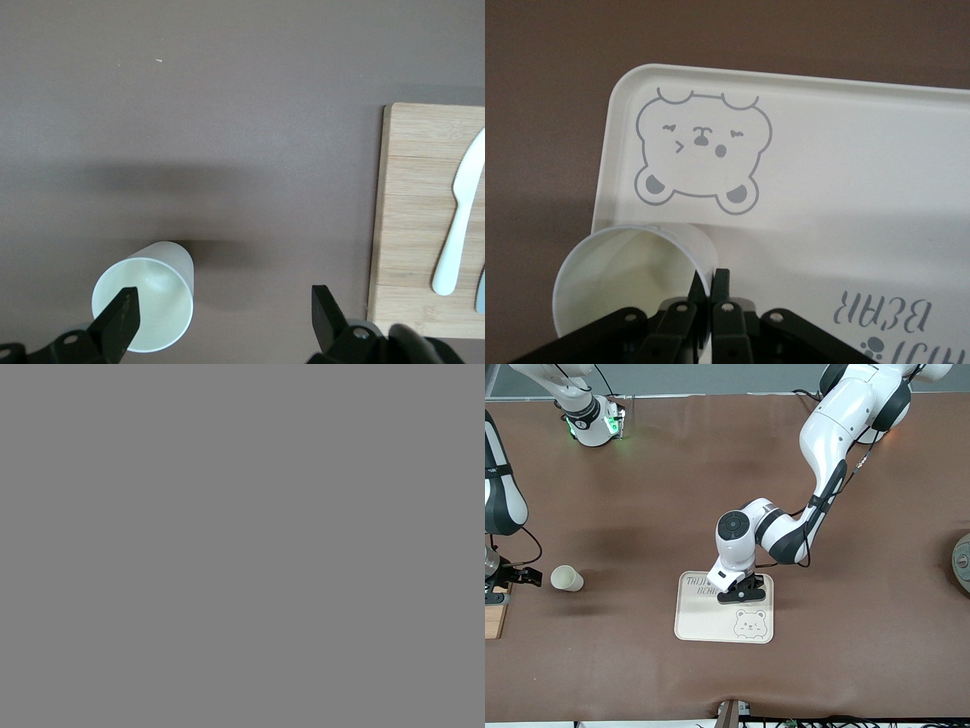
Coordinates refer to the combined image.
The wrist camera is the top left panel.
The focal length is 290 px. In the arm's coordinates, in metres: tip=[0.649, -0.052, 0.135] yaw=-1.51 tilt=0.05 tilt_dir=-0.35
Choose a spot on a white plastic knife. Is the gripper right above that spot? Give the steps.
White plastic knife: pixel (459, 221)
Spot straight below the gripper: (229, 232)
Offset right in the image ~ 0.229 m
Offset up in the image ~ 0.010 m
Image right, in the arm's axes = (cos(yaw), sin(yaw)) = (cos(-1.51), sin(-1.51)) = (0.061, -0.998)
Image up, in the arm's axes = (-sin(yaw), cos(yaw)) = (0.998, 0.061)
Move = offset right * image right + offset up * image up = 0.229 * (0.061, -0.998) + 0.010 * (0.998, 0.061) = (0.024, -0.228) m
Target = tip + move = (0.649, -0.052) + (0.024, -0.228) = (0.673, -0.280) m
Length of the move = sqrt(0.024**2 + (-0.228)**2) = 0.229 m
Lined up (within 0.02 m)? 0.229 >= 0.02, so no
